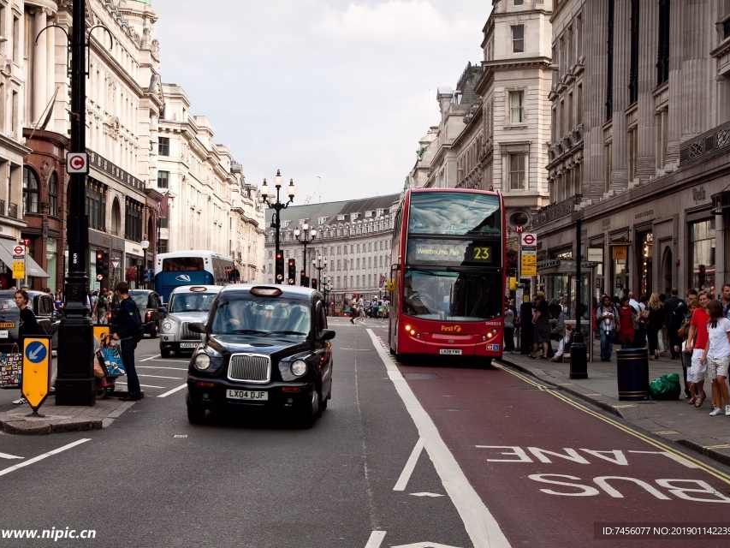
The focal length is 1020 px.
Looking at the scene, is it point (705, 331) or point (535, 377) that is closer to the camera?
point (705, 331)

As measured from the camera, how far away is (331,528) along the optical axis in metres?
7.51

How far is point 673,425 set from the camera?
573 inches

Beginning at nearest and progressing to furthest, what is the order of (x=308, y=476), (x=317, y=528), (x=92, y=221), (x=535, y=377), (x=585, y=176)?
(x=317, y=528)
(x=308, y=476)
(x=535, y=377)
(x=585, y=176)
(x=92, y=221)

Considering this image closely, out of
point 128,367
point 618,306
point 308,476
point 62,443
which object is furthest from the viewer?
point 618,306

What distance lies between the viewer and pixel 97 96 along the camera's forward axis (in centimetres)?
6855

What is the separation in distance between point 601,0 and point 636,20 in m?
4.67

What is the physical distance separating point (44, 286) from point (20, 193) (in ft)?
16.9

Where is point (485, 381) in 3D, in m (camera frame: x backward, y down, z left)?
(-22.33, 2.36, -2.65)

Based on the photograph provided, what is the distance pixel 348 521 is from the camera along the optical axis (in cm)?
780

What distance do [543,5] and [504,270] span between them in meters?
50.5

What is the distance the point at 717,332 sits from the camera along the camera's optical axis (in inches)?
608

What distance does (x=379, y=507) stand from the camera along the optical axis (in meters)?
8.35

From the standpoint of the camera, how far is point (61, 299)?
147 feet

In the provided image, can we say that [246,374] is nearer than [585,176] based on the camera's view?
Yes

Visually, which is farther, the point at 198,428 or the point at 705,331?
the point at 705,331

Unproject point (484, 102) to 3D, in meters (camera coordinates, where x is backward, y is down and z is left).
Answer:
(-76.55, -12.91, -9.01)

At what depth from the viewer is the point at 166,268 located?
4852 cm

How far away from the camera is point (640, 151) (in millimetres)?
38339

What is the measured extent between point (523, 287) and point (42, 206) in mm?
29707

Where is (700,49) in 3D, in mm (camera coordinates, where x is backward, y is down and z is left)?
(-32279, -7110, -10617)

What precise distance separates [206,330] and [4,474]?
4.99 metres

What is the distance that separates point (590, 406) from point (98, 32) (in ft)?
184
